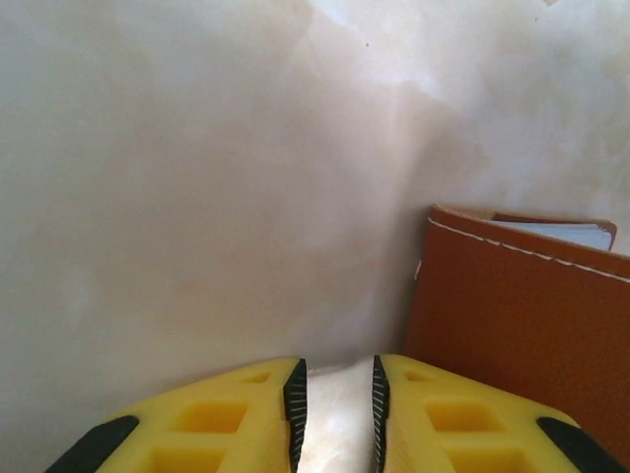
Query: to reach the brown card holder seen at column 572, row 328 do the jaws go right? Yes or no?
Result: yes
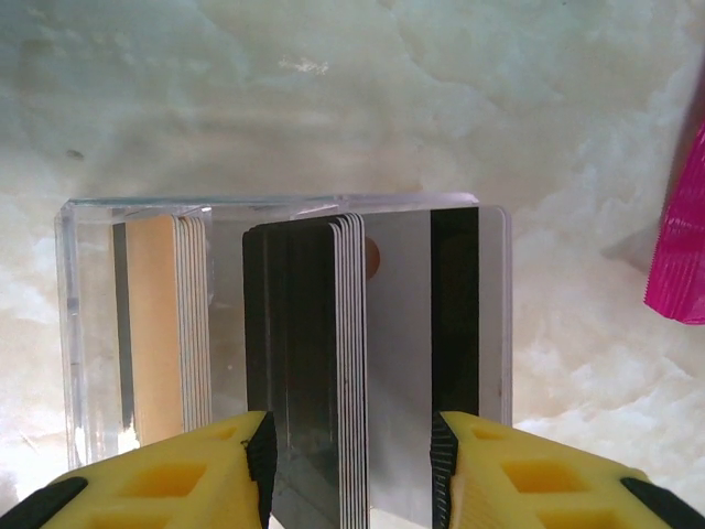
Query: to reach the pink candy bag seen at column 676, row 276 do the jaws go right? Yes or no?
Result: yes
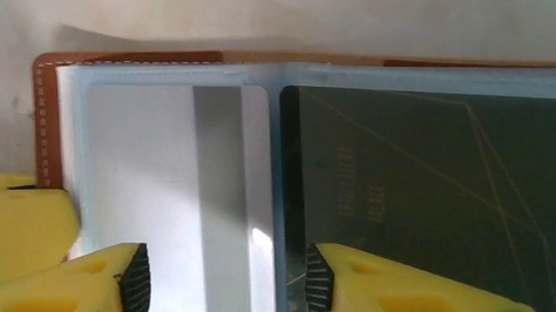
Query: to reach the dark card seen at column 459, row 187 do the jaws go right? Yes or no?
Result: yes
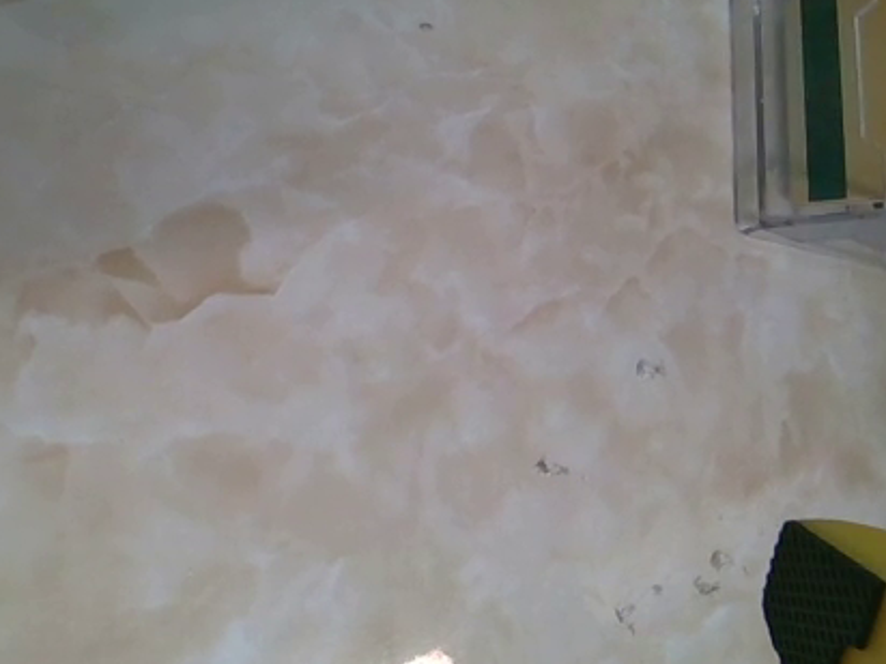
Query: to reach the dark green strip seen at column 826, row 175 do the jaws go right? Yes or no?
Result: yes
